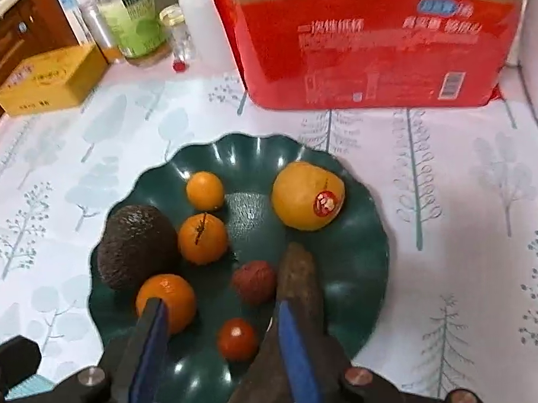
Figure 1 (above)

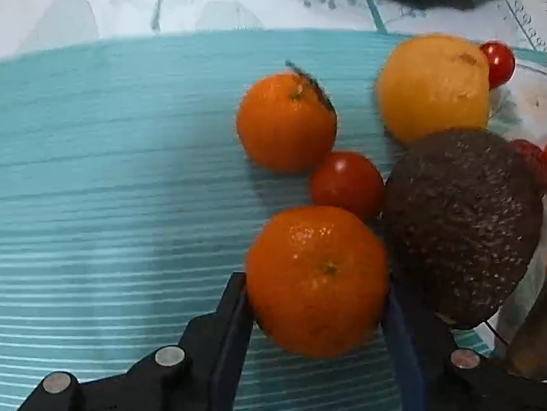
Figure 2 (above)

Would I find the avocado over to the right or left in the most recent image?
right

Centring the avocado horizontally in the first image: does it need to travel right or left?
right

